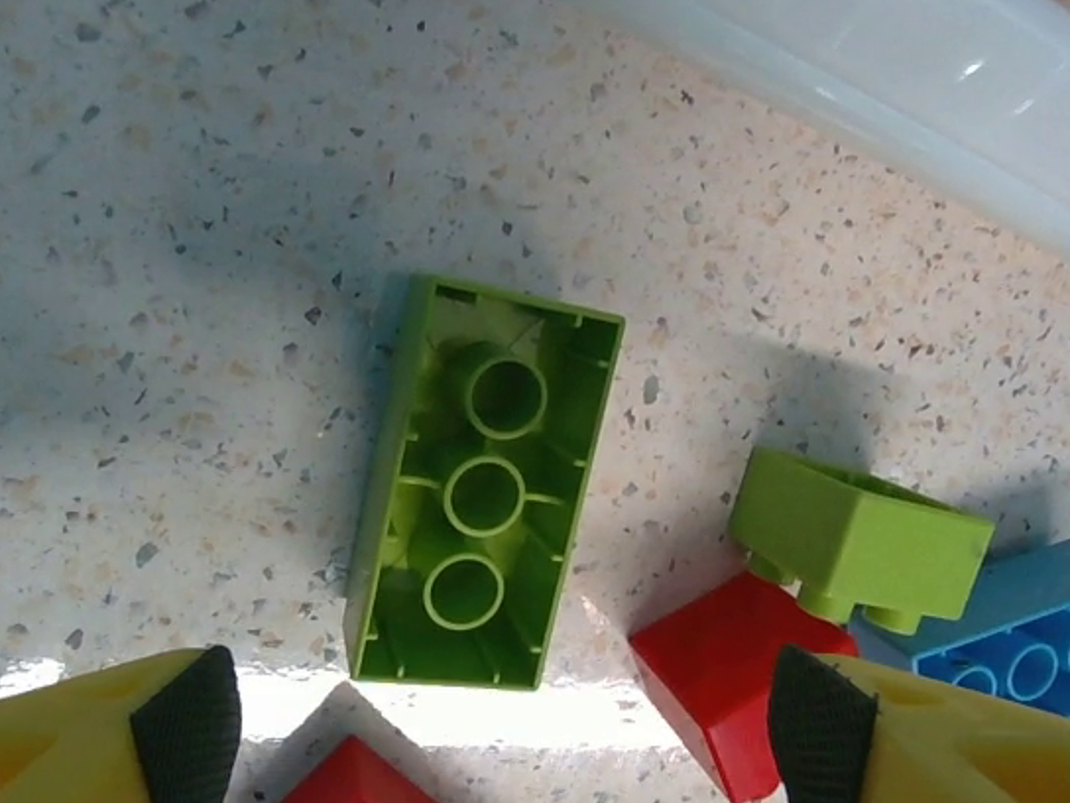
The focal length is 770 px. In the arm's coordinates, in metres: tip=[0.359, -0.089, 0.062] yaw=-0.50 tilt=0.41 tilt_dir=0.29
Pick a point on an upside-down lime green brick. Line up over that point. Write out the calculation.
Upside-down lime green brick: pixel (482, 487)
Going straight down, the gripper lands at: (447, 586)
Error right in the picture ≈ 0.007 m
Error up in the picture ≈ 0.015 m
Picture right, in the arm's axes = (cos(yaw), sin(yaw)) = (cos(-0.50), sin(-0.50)) = (0.878, -0.479)
Picture up, in the arm's axes = (-sin(yaw), cos(yaw)) = (0.479, 0.878)
Move = error right × picture right + error up × picture up = 0.007 × (0.878, -0.479) + 0.015 × (0.479, 0.878) = (0.013, 0.010) m
Target = tip + move = (0.359, -0.089) + (0.013, 0.010) = (0.372, -0.079) m
Distance to move = √(0.013² + 0.010²) = 0.016 m
Already lined up (within 0.02 m)? 0.016 < 0.02, so yes
